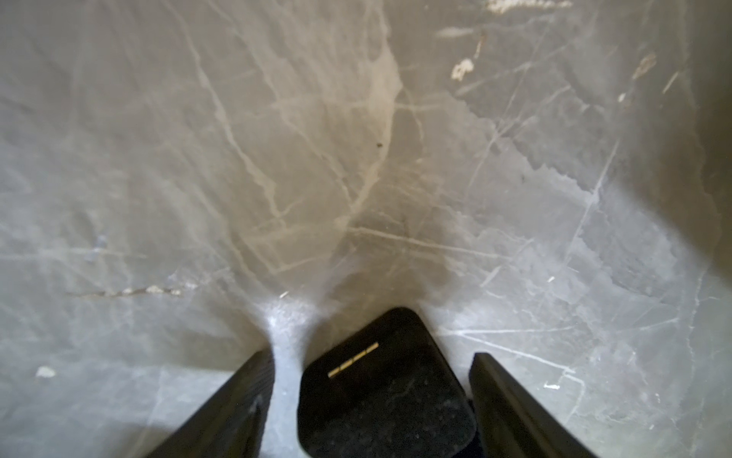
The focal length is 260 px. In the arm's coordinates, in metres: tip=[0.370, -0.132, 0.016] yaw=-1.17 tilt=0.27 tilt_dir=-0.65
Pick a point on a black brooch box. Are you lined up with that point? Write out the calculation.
Black brooch box: at (379, 388)
Where the gripper would land: (368, 366)
Error right in the image ≈ 0.001 m
Error up in the image ≈ 0.001 m
Image right, in the arm's axes = (cos(yaw), sin(yaw)) = (cos(-1.17), sin(-1.17)) = (0.390, -0.921)
Image up, in the arm's axes = (-sin(yaw), cos(yaw)) = (0.921, 0.390)
Move = error right × image right + error up × image up = 0.001 × (0.390, -0.921) + 0.001 × (0.921, 0.390) = (0.001, -0.001) m
Goal = tip + move = (0.370, -0.132) + (0.001, -0.001) = (0.371, -0.133) m
Distance to move = √(0.001² + (-0.001)²) = 0.001 m
Lined up (within 0.02 m)? 0.001 < 0.02, so yes
